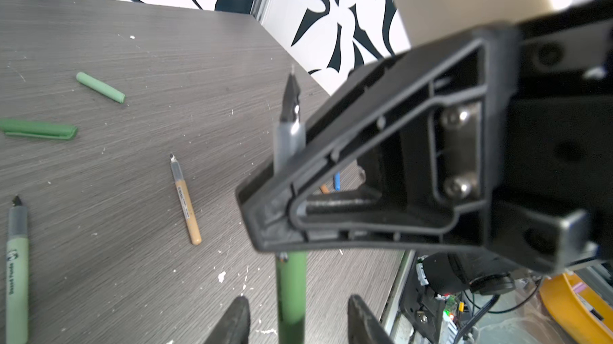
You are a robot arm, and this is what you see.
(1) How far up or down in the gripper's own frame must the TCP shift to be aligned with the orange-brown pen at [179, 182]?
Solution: Shift 4.4 centimeters down.
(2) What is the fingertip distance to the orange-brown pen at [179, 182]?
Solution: I estimate 24.7 centimeters.
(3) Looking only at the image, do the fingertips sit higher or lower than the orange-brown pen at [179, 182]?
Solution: In the image, the fingertips appear lower than the orange-brown pen at [179, 182].
